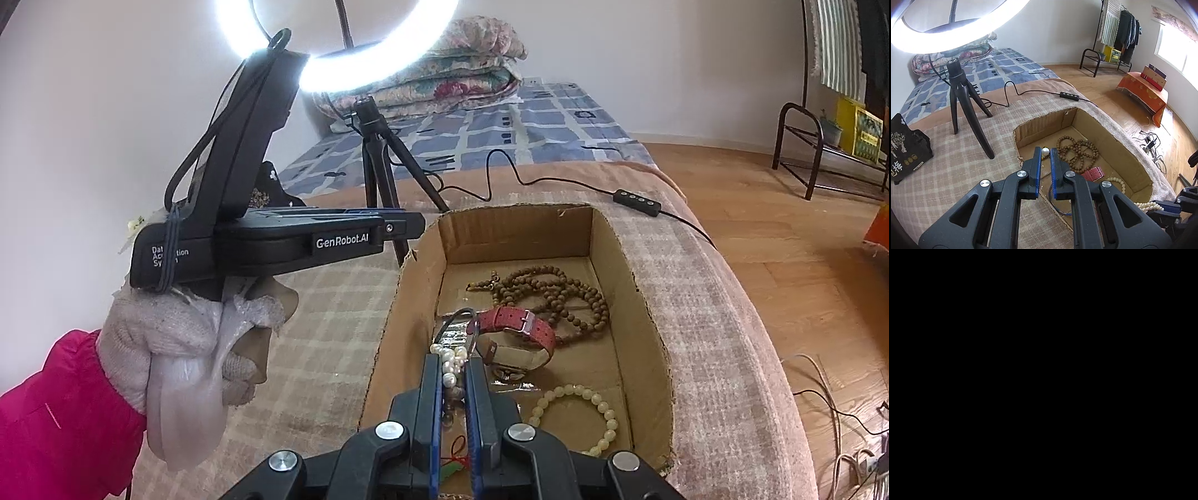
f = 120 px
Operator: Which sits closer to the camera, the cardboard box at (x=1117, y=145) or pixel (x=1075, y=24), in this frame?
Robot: cardboard box at (x=1117, y=145)
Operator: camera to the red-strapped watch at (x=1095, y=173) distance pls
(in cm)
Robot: 15.8
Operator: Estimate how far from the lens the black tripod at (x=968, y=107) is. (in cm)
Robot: 17.5
